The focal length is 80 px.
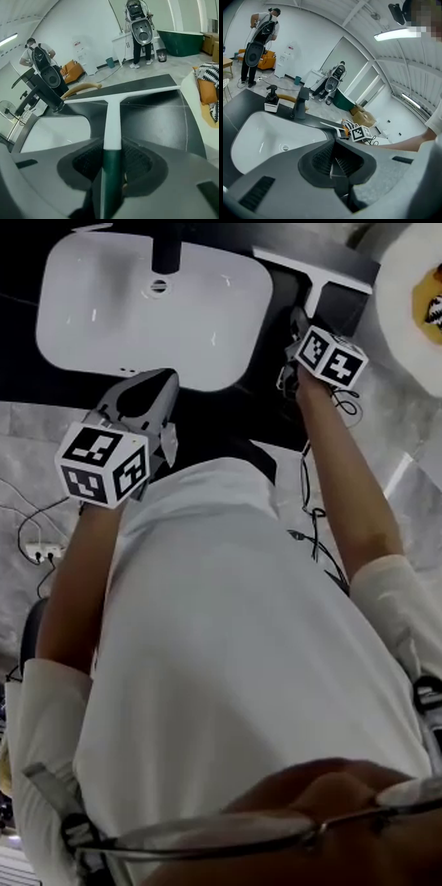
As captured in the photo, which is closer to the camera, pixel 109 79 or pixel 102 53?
pixel 109 79

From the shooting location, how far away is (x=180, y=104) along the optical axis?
0.364ft

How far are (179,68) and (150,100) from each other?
5.414 feet

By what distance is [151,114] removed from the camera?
0.13 metres

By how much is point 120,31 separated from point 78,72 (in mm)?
1885

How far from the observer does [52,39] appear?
1.77m

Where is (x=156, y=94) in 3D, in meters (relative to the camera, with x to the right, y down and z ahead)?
(0.096, -0.030, 0.146)

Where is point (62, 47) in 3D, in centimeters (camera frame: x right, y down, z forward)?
(-166.1, -205.8, 200.6)

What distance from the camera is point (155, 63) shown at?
1422 millimetres

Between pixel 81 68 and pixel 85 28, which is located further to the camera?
pixel 81 68

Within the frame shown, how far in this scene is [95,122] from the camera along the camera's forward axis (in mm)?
179

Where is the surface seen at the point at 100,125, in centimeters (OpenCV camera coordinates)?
(-2.0, 3.5, 16.8)

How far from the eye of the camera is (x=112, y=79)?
1747 millimetres

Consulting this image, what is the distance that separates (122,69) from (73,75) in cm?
164.7

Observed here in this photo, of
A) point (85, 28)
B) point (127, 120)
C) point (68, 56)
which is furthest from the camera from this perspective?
point (68, 56)

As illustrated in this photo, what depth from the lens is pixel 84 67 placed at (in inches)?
90.12

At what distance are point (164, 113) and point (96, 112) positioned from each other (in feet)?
0.48

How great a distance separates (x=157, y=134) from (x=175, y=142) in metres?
0.03

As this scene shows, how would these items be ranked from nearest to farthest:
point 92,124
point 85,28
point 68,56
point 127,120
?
point 127,120
point 92,124
point 85,28
point 68,56

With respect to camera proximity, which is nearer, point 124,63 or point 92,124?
point 92,124

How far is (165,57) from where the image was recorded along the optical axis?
126.1cm

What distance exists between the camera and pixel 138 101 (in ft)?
0.52

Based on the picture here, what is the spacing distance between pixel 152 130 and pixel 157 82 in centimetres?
11.5
